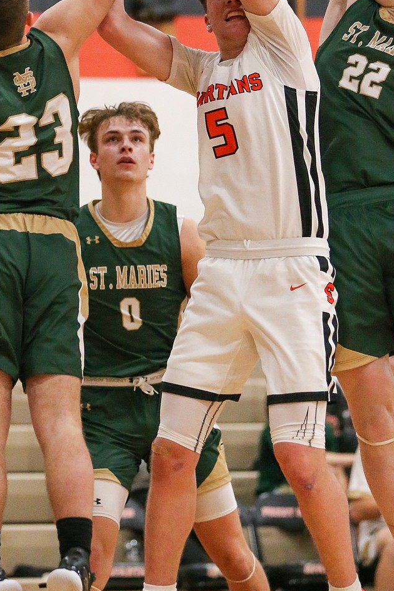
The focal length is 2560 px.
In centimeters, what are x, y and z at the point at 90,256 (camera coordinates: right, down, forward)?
(-43, -16, 1028)

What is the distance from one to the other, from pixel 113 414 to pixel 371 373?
1.51m

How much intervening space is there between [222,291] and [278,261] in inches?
8.4

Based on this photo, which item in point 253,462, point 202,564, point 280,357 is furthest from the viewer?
point 253,462

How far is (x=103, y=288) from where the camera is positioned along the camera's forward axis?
1015cm

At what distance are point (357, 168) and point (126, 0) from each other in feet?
50.1

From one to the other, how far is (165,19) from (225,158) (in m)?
15.4

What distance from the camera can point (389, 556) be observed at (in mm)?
14782

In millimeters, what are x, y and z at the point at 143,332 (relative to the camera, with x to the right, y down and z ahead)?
(-214, 146, 10142)

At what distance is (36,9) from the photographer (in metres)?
24.0

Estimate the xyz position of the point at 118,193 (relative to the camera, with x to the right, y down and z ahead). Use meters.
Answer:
(-0.32, -0.42, 10.41)

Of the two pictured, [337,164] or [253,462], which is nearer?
[337,164]

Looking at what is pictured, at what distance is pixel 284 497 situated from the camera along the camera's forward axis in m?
16.0

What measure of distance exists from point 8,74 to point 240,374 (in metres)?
1.27

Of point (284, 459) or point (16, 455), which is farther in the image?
point (16, 455)

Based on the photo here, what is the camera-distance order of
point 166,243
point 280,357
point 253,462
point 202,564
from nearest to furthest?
point 280,357
point 166,243
point 202,564
point 253,462

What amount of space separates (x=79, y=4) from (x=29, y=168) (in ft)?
2.38

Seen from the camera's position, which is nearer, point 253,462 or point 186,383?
point 186,383

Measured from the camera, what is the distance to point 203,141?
8.68m

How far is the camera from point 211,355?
8.32m

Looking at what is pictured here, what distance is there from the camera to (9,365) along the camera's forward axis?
793 centimetres

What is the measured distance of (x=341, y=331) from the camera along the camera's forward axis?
8679 mm

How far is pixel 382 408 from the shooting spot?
8746 mm
